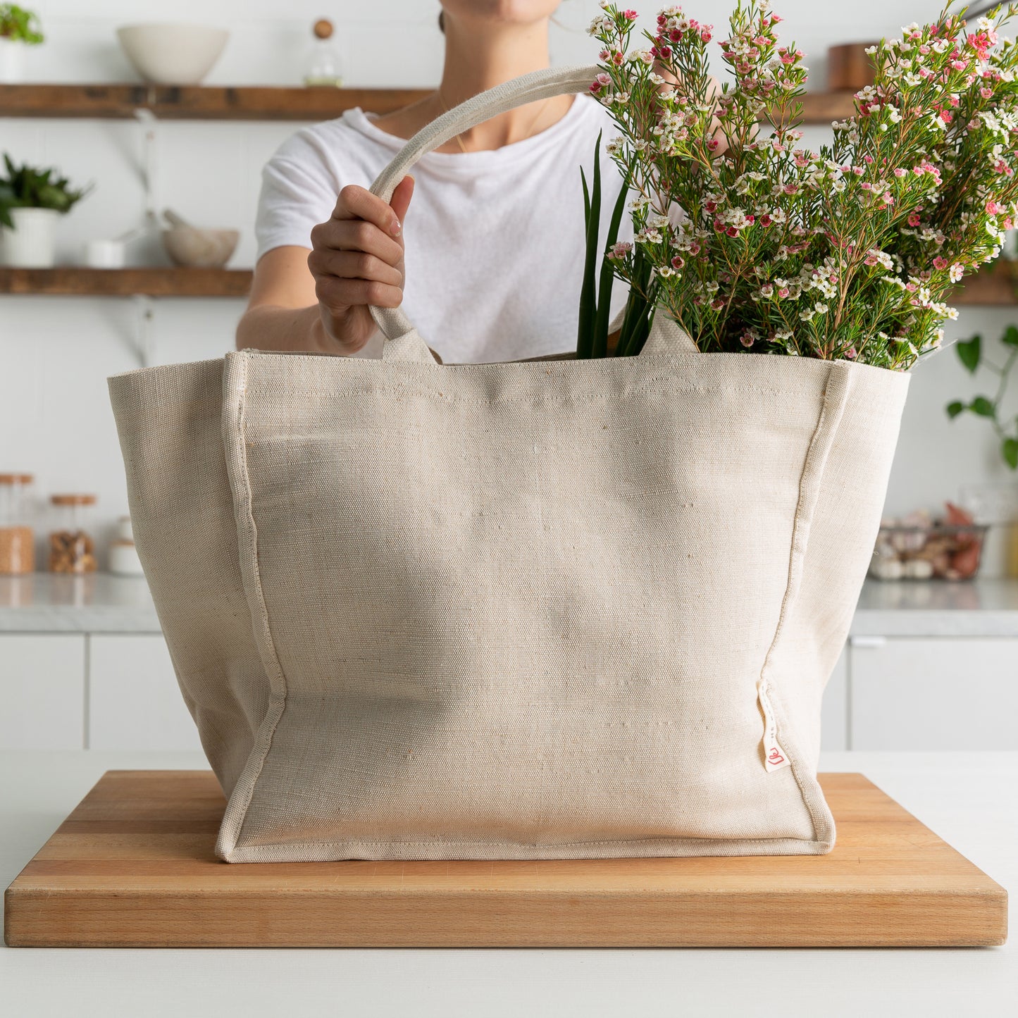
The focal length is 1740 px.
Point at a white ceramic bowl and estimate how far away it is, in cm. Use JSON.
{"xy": [172, 51], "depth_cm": 303.0}
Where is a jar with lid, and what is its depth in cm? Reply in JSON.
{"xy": [72, 535], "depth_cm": 315.4}
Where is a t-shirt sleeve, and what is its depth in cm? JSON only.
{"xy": [293, 196], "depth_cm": 183.7}
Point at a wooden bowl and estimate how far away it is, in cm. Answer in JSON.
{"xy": [199, 246], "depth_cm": 305.5}
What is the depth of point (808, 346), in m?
1.35
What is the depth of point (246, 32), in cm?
318.5
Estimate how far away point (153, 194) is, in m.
3.20
